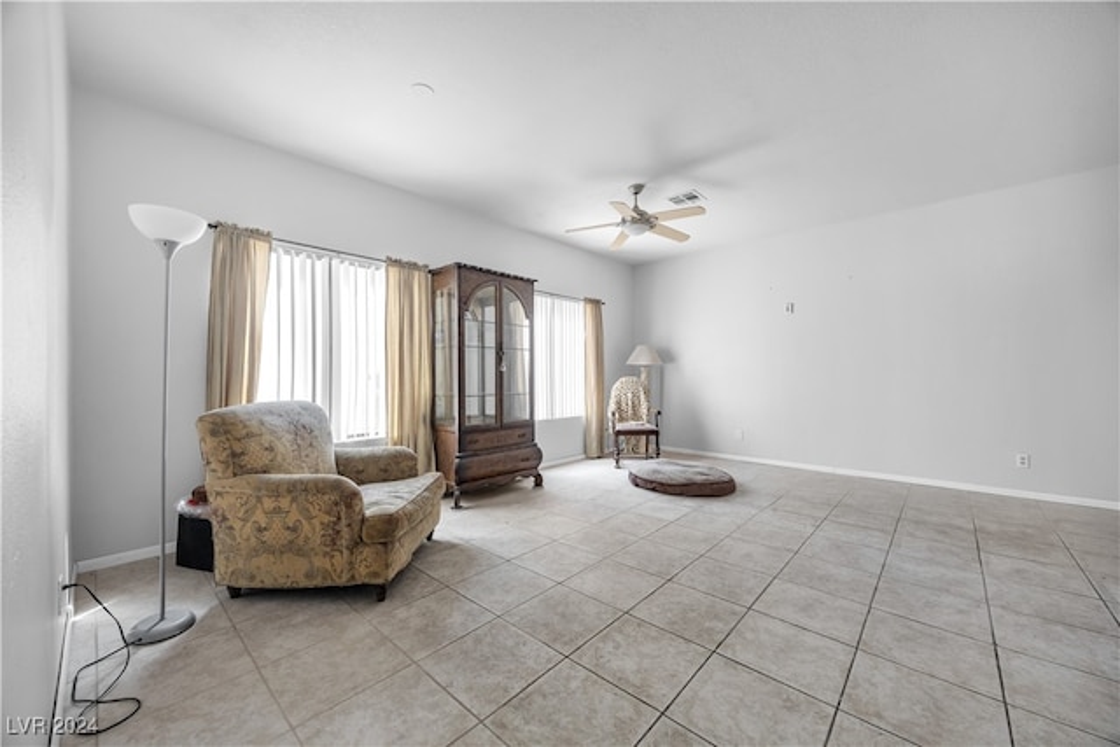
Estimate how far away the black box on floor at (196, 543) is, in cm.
247.1
